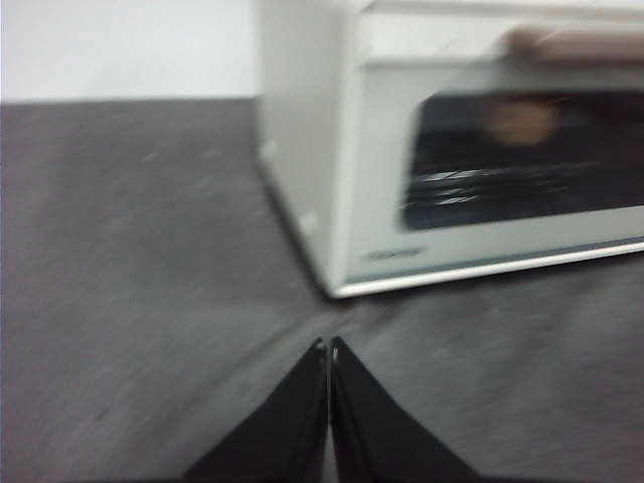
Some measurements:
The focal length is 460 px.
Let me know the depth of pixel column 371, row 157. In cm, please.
~24.2 centimetres.
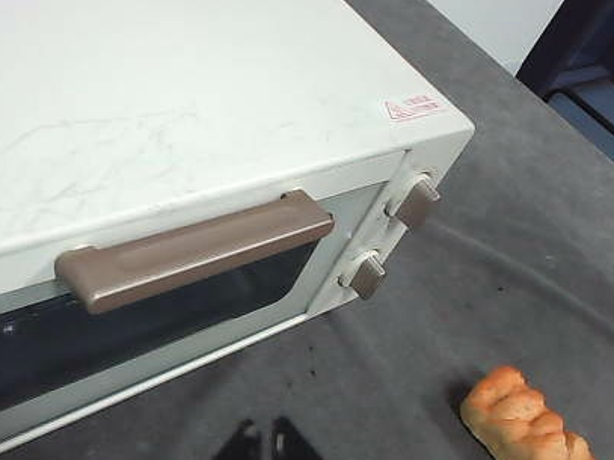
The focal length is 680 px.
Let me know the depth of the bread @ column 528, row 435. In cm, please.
~50.3 centimetres.
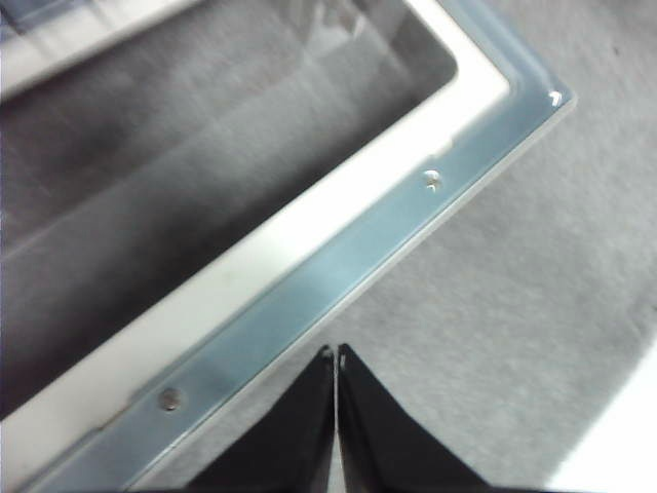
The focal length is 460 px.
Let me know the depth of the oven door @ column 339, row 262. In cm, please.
~17.4 centimetres.
